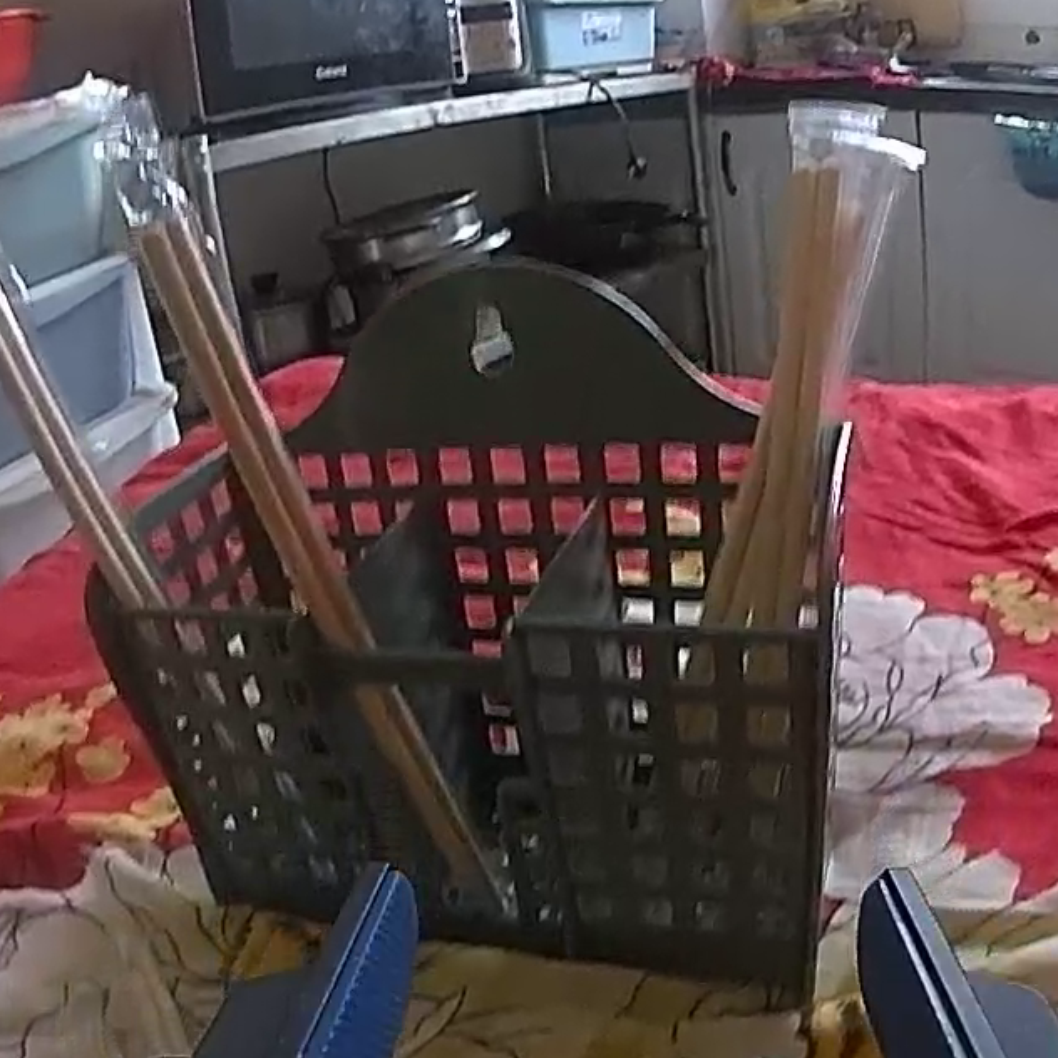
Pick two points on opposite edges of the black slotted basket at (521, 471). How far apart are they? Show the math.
True span ≈ 16.7 cm
Opposite edges: (425, 925), (542, 266)
Span in pixels = √((542 − 425)² + (925 − 266)²) = 669 px
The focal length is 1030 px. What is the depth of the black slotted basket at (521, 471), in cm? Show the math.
Depth = focal length × true span ÷ span in pixels = 1030 × 16.7 ÷ 669 = 25.7 cm
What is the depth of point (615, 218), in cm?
179.0
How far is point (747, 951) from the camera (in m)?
0.232
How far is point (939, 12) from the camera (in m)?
1.900
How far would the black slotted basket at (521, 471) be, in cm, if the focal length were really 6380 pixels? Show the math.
Depth = focal length × true span ÷ span in pixels = 6380 × 16.7 ÷ 669 = 159.3 cm
